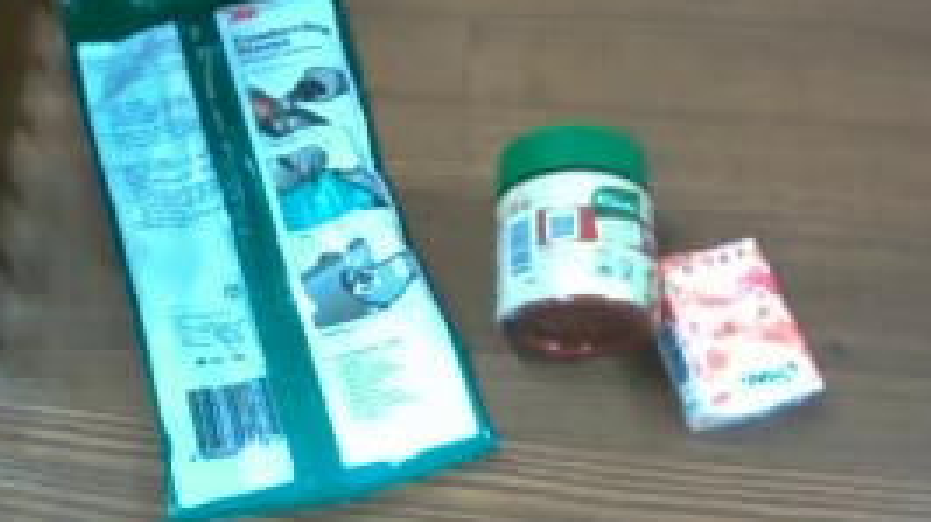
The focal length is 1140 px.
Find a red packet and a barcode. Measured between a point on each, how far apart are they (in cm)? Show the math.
Red packet: at (733, 345), depth ≈ 47.8 cm
Barcode: at (236, 415), depth ≈ 47.1 cm
Gap across the image ≈ 21.1 cm
Depth gap = 47.8 − 47.1 = 0.7 cm
Straight-line distance = √(gap across the image² + depth gap²) = √(21.1² + 0.7²) = 21.1 cm
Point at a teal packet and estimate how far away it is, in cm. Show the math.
Pixel: (306, 355)
Opposite edges: (123, 252), (390, 195)
Span in the image = √((390 − 123)² + (252 − 195)²) = 273 px
Actual span ≈ 12.2 cm
Depth = focal length × actual span / span in the image = 1140 × 12.2 / 273 = 50.9 cm
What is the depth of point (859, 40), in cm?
58.9
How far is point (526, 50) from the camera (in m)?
0.58
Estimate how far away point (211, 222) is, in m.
0.51
